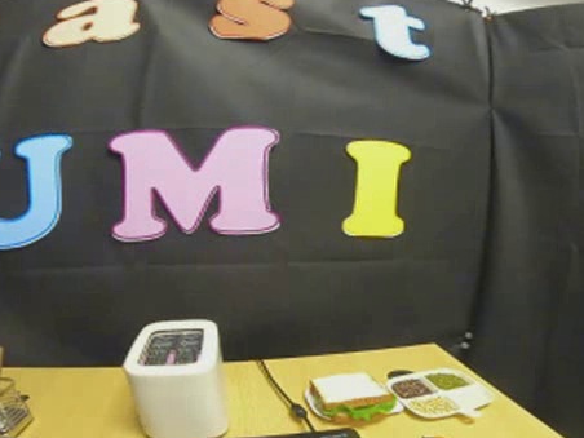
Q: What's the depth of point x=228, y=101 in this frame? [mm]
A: 888
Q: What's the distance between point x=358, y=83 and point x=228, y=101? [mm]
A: 336
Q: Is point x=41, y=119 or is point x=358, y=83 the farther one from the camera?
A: point x=358, y=83
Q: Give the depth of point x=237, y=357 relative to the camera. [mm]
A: 906
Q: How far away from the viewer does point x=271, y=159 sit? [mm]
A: 916
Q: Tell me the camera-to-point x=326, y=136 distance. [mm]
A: 943
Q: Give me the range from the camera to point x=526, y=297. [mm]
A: 937
